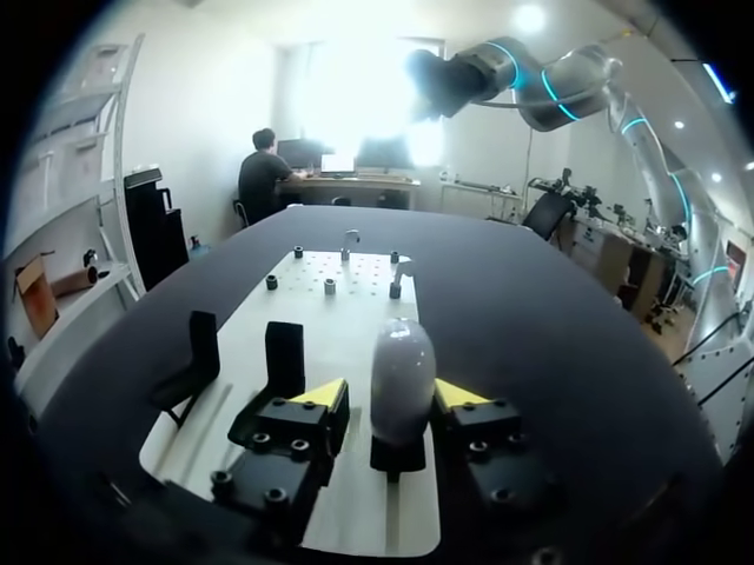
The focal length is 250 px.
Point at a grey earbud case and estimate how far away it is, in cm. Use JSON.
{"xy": [403, 371], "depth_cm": 7.9}
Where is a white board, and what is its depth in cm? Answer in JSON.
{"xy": [341, 307], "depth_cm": 20.4}
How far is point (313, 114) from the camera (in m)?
2.288
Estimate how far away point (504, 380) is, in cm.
14.6
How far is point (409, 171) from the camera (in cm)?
238.8
